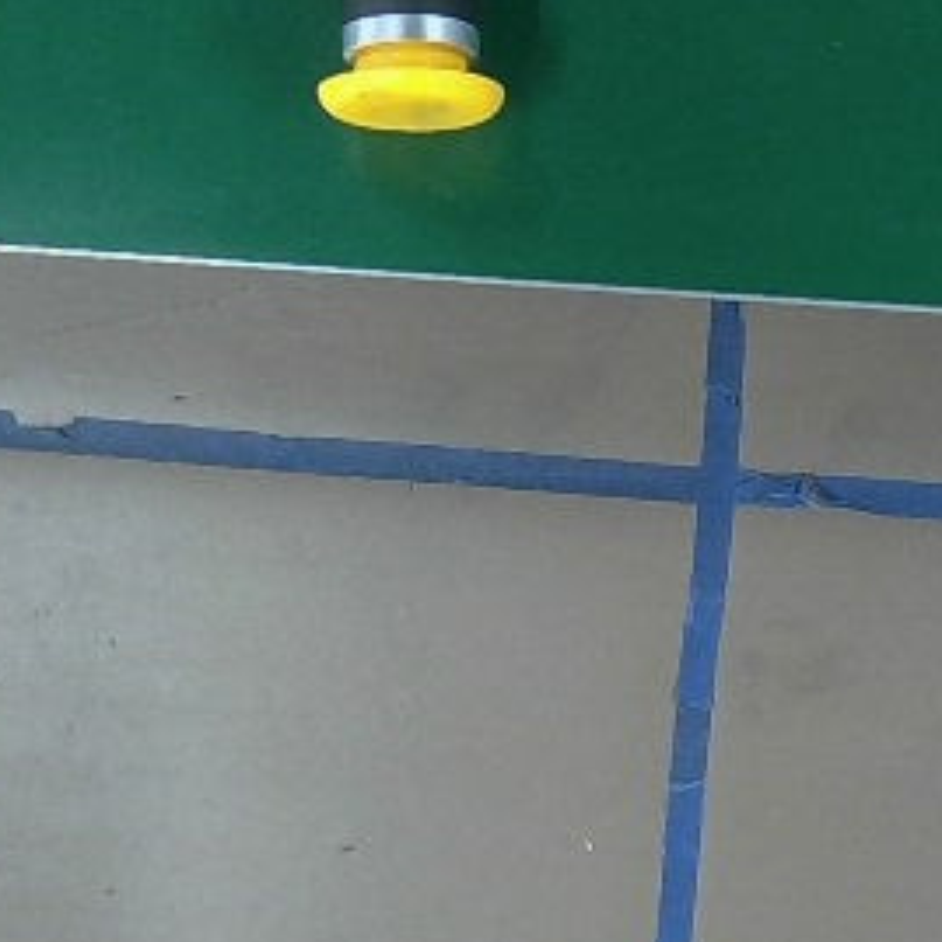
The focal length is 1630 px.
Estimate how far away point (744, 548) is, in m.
0.445
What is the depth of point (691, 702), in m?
0.450
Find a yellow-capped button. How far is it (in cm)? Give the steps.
Pixel: (400, 89)
Edge pixels: (320, 87), (502, 87)
Apparent size = 502 - 320 = 182 px
Actual size ≈ 3.8 cm
Depth = focal length × actual size / apparent size = 1630 × 3.8 / 182 = 34.0 cm
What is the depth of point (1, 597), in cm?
44.5
